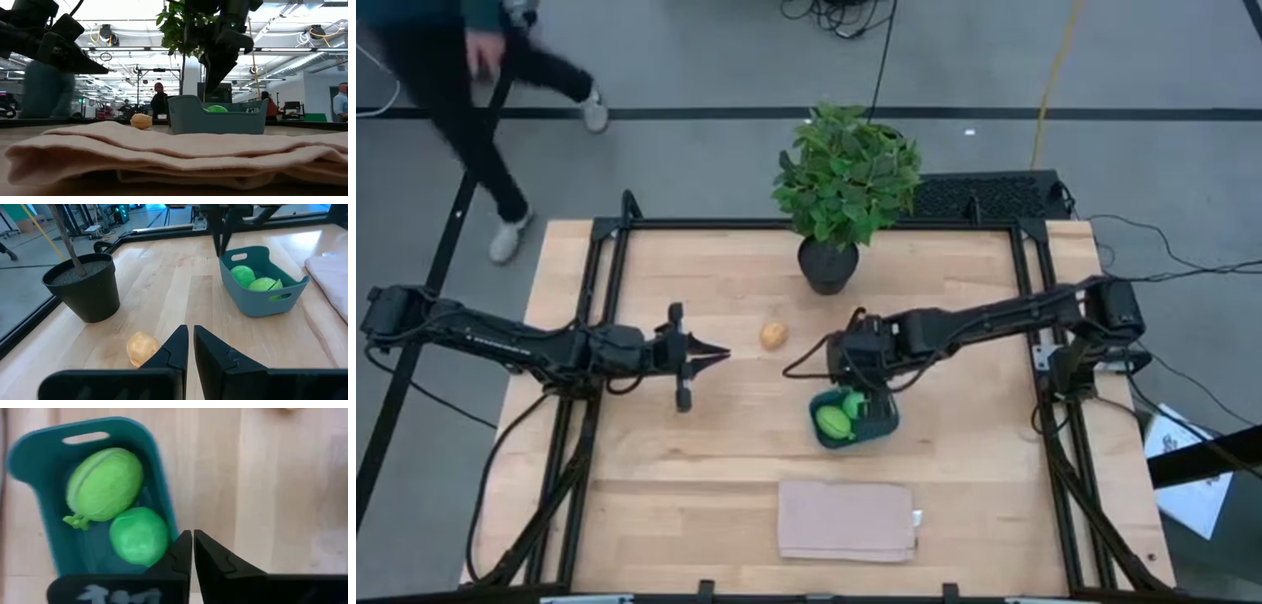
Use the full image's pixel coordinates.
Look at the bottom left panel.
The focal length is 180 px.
- Let me know whether the yellow-green oblong fruit at 104,481 exceeds 10 centimetres in width. Yes or no?
- No
